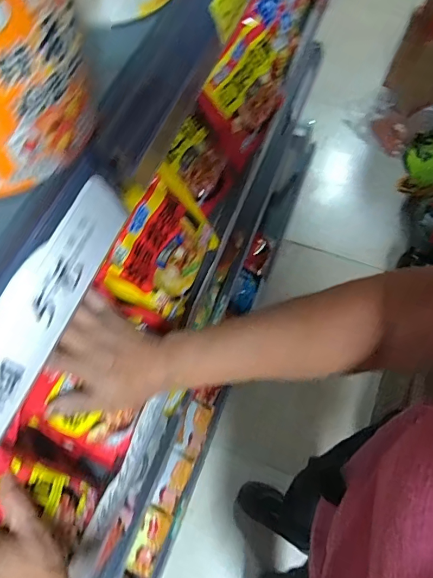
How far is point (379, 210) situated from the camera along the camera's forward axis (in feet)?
6.079

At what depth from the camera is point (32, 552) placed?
1.082 feet

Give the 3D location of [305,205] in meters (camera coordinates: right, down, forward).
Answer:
(0.370, -0.347, 1.797)

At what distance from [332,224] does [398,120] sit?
60.5 centimetres

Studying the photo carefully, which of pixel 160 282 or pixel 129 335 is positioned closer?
pixel 129 335

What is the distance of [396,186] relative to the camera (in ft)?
6.288

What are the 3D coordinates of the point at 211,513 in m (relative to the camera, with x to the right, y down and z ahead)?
(-0.014, 0.670, 1.292)

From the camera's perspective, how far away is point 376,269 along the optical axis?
1752 millimetres

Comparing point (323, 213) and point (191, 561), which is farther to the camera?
point (323, 213)

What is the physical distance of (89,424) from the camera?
16.52 inches

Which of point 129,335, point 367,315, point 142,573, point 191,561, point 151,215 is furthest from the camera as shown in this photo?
point 191,561

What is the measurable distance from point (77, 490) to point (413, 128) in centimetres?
200.2

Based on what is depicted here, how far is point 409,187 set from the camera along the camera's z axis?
1.903 metres

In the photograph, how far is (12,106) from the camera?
164mm

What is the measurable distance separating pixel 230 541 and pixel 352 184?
1.494 meters

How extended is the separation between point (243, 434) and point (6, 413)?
1.251 m

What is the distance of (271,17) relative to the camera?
754mm

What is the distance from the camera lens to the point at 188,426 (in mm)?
1145

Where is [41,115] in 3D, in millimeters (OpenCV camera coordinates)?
(-72, -71, 178)

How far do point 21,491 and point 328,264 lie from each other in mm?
1541

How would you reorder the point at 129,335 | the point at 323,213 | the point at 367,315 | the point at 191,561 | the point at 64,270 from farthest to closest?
the point at 323,213, the point at 191,561, the point at 129,335, the point at 367,315, the point at 64,270

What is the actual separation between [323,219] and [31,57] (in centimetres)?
172.3

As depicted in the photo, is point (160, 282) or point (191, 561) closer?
point (160, 282)
